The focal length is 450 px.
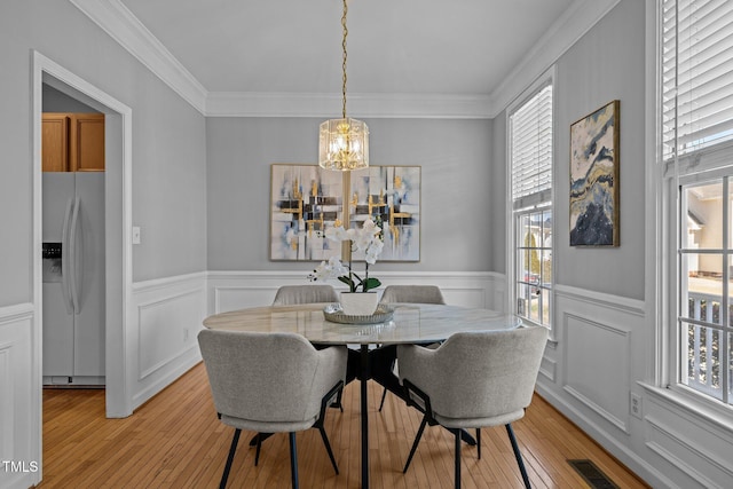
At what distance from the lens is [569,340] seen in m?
3.05

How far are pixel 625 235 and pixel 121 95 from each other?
10.8ft

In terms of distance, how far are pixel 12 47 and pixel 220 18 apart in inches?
52.6

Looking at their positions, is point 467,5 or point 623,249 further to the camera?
point 467,5

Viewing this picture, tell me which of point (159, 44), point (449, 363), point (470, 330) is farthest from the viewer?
point (159, 44)

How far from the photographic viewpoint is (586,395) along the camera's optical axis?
2828 millimetres

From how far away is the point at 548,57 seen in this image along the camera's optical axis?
337 cm

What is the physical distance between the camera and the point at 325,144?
2.88 m

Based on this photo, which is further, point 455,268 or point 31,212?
point 455,268

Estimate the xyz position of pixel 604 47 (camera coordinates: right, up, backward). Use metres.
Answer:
(1.39, 1.15, -2.65)

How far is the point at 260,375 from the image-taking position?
179 cm

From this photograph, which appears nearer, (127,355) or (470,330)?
(470,330)

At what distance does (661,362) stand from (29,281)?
3.10 m

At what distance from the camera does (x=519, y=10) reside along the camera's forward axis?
2969mm

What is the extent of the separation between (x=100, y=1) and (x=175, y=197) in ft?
5.31

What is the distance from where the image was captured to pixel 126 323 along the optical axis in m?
3.13

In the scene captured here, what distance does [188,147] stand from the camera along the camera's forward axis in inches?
167

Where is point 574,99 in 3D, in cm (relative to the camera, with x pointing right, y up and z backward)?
(138, 97, -300)

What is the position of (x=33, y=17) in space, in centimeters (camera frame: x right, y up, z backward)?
(-165, 113, -224)

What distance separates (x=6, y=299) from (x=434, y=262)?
3.55 metres

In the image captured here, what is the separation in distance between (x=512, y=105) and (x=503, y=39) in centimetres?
86

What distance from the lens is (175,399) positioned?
3480 millimetres

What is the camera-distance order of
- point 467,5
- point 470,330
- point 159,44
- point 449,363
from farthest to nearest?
point 159,44 > point 467,5 > point 470,330 > point 449,363
